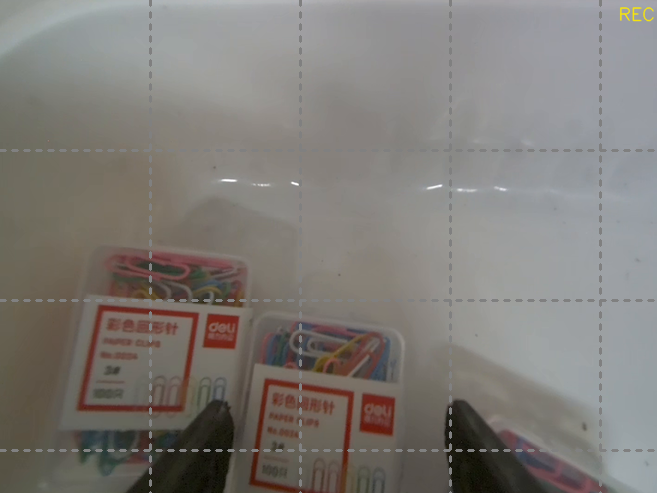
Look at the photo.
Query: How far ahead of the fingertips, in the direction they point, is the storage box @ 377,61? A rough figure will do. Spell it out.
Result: three centimetres
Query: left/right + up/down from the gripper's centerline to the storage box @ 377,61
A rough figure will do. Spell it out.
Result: right by one centimetre, up by nine centimetres
